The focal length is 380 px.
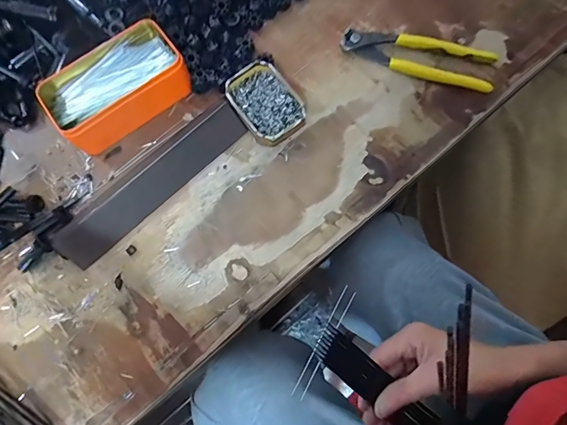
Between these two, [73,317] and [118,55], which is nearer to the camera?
[73,317]

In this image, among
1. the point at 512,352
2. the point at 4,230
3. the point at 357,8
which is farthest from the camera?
the point at 357,8

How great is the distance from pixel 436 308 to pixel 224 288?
22.6 centimetres

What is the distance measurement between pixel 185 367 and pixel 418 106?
349mm

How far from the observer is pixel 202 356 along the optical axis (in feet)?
1.168

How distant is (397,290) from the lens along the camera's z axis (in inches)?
16.47

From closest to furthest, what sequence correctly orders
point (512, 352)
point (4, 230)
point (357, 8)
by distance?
point (512, 352) < point (4, 230) < point (357, 8)

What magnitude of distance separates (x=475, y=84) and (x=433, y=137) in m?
0.070

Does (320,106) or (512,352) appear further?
(320,106)

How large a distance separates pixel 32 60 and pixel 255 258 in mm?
321

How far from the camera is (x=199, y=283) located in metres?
0.376

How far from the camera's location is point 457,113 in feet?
1.308

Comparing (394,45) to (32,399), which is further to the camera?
(394,45)

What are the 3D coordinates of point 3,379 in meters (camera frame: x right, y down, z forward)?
(-0.260, 0.155, 0.359)

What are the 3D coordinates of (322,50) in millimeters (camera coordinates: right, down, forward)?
(44, -183, 429)

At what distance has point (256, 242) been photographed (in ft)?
1.256

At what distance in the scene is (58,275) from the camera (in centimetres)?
38.4

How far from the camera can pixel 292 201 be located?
393 mm

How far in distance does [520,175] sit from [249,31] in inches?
22.39

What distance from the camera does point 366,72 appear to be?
0.416 metres

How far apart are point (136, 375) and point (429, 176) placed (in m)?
0.648

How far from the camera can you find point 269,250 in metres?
0.379

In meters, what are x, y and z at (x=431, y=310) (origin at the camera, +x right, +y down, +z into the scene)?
(0.159, 0.104, 0.410)
